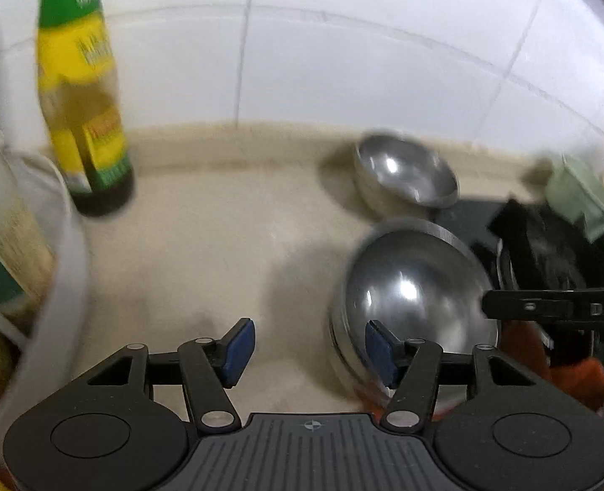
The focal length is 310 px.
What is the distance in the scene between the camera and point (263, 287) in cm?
24.2

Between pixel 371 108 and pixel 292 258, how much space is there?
0.636 ft

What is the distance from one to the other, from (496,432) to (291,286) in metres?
0.206

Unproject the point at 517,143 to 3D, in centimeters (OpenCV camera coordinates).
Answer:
(34.8, -17.0, 40.5)

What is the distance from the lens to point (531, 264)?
0.792 feet

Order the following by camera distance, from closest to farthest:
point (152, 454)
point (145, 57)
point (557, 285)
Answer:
1. point (152, 454)
2. point (145, 57)
3. point (557, 285)

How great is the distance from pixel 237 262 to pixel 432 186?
0.212m

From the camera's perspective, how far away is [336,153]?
34.7cm

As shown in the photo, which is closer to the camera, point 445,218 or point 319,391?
point 319,391

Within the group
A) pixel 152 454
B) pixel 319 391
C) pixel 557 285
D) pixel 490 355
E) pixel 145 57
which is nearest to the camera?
pixel 152 454

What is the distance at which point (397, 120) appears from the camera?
343 millimetres

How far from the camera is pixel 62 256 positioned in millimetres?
165

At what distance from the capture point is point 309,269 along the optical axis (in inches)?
10.23

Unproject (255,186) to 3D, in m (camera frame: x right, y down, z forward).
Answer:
(-0.047, -0.060, 0.313)

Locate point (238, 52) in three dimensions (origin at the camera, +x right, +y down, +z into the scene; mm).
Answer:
(-58, -175, 244)

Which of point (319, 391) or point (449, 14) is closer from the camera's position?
point (319, 391)

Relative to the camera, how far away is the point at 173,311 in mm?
215

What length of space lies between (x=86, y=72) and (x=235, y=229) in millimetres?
183

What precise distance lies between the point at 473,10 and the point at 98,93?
14.34 inches

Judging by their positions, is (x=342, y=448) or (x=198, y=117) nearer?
(x=342, y=448)

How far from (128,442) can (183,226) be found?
0.235 metres

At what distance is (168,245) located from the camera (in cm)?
25.0

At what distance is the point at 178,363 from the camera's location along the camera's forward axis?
0.087 meters
